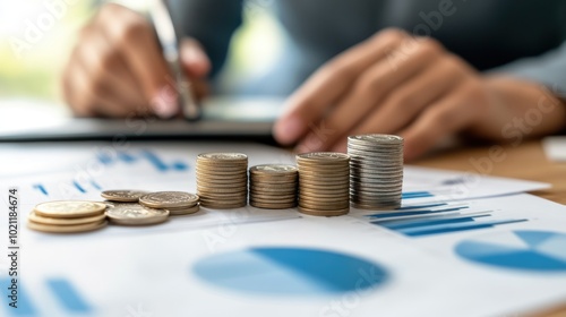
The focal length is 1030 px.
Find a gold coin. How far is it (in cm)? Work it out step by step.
Position in the image: (67, 226)
Edges: (27, 226), (105, 225)
Span in pixels = √((105 − 27)² + (226 − 225)²) = 78 px
Physical span ≈ 2.7 cm
Depth = focal length × physical span / span in pixels = 1030 × 2.7 / 78 = 35.7 cm
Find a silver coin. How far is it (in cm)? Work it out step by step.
Position in the image: (136, 214)
Edges: (106, 213), (168, 216)
Span in pixels = √((168 − 106)² + (216 − 213)²) = 62 px
Physical span ≈ 2.2 cm
Depth = focal length × physical span / span in pixels = 1030 × 2.2 / 62 = 36.5 cm
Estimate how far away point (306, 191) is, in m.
0.380
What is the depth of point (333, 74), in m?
0.506
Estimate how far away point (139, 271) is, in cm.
31.3
